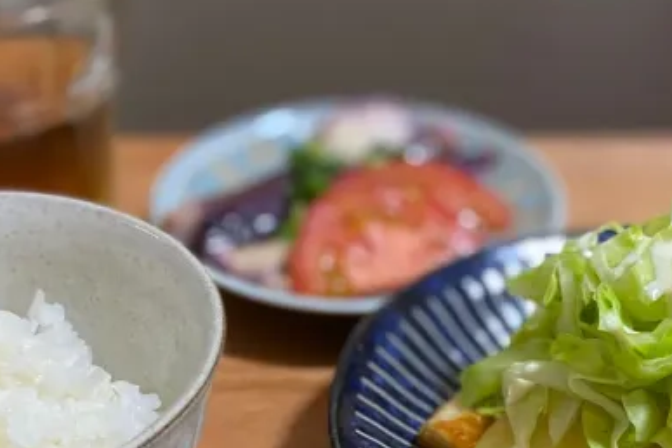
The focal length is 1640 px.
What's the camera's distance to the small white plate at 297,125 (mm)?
~553 mm

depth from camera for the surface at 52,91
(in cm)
~48.8 cm

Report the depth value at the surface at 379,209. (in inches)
~19.5 in

